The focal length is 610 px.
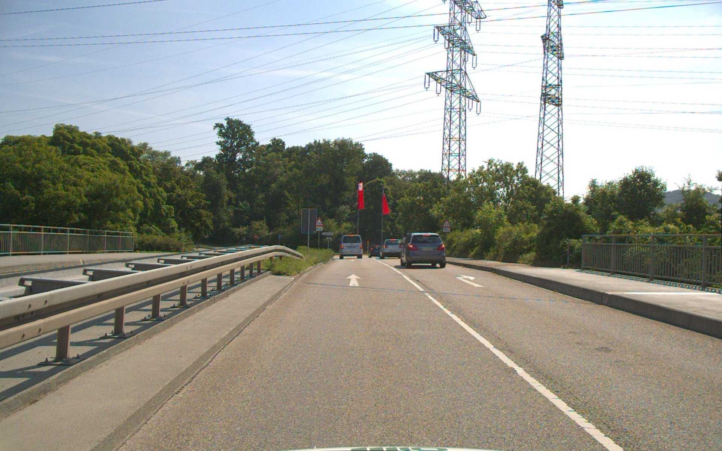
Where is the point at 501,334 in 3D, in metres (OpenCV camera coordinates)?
(2.02, 1.61, 9.12)

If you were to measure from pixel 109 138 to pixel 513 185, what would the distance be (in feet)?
121

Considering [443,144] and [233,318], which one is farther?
[443,144]

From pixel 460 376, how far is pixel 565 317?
202 inches

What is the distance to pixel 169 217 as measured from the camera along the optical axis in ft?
189

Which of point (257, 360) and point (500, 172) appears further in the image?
point (500, 172)

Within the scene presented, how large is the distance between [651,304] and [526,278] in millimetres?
7633

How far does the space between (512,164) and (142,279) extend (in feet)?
182

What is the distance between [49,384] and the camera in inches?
190

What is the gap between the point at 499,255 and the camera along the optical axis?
1361 inches

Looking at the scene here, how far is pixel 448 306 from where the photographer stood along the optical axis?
12.6 meters

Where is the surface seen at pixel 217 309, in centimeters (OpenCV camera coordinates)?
(-254, 142, 1037)

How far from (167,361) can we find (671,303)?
8.87 metres

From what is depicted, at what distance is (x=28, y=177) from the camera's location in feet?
99.0

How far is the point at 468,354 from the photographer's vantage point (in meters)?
7.63

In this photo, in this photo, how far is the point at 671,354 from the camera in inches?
302

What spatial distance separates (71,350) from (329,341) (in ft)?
11.0

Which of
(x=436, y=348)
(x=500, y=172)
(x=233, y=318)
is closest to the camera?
(x=436, y=348)

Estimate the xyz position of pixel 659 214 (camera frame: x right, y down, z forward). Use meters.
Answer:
(11.72, -0.28, 24.32)

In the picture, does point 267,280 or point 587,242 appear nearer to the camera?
point 267,280

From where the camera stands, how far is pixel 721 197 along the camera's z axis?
2206 centimetres

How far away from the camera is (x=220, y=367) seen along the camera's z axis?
665 centimetres

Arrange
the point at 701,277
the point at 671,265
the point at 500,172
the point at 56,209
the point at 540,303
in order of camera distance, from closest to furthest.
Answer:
the point at 540,303 → the point at 701,277 → the point at 671,265 → the point at 56,209 → the point at 500,172
